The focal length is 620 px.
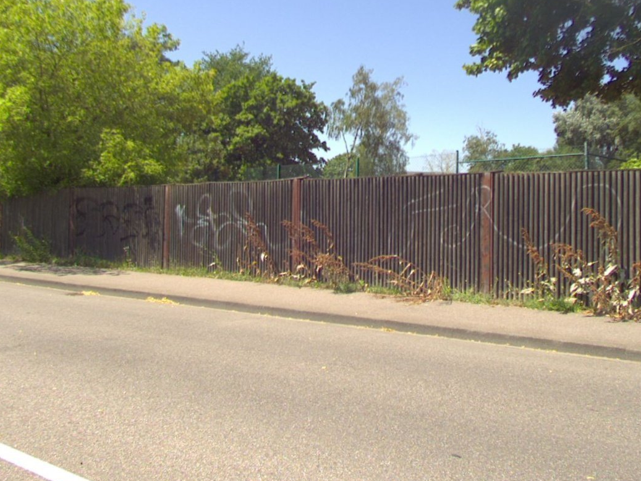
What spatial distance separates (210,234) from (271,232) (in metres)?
1.83

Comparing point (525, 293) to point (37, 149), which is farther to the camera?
point (37, 149)

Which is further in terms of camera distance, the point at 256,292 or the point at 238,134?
the point at 238,134

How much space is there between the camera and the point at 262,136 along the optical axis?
61.6 meters

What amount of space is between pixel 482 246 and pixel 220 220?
6.03 m

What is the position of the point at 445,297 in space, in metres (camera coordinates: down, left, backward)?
(0.89, -2.04, -10.13)

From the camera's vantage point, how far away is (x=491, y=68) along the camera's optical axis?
16307 millimetres

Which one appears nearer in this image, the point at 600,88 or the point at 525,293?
the point at 525,293

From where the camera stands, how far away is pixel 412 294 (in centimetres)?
1059

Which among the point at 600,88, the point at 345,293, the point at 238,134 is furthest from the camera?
the point at 238,134

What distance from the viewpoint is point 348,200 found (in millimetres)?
11639

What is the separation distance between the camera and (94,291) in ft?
40.3

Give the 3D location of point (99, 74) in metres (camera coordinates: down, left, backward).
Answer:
(-4.86, 6.67, -18.29)

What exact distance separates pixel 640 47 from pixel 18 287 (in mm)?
15680

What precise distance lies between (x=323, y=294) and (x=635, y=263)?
193 inches

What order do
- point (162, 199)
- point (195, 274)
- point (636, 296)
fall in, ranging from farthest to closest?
point (162, 199) → point (195, 274) → point (636, 296)

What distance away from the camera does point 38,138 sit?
17.5 meters

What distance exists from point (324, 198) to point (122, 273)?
571 centimetres

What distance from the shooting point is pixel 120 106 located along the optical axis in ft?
52.6

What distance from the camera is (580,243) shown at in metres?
9.30

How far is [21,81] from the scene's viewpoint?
16588mm

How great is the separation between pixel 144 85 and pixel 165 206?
396cm

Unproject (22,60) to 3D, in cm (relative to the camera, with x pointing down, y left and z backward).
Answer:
(-444, 756, -1538)
